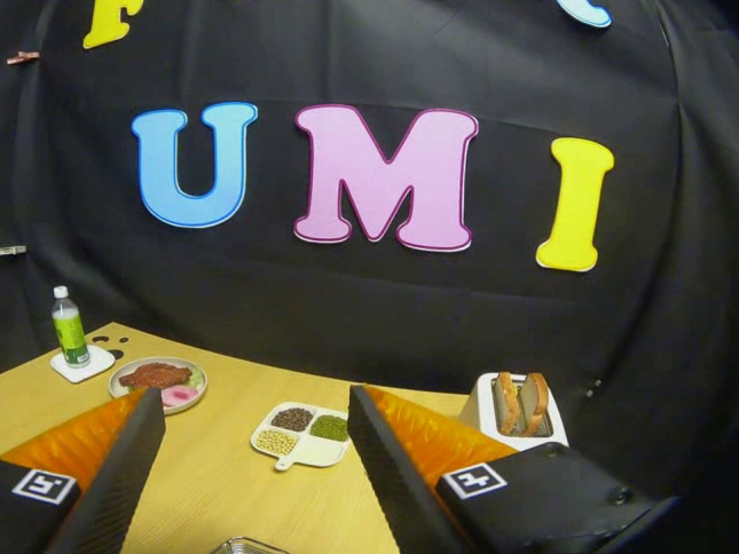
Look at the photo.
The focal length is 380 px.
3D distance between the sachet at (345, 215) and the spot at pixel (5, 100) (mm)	Not found.
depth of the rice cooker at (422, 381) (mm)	Can't see any rice cooker.
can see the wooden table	Y.
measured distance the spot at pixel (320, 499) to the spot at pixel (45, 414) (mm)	524
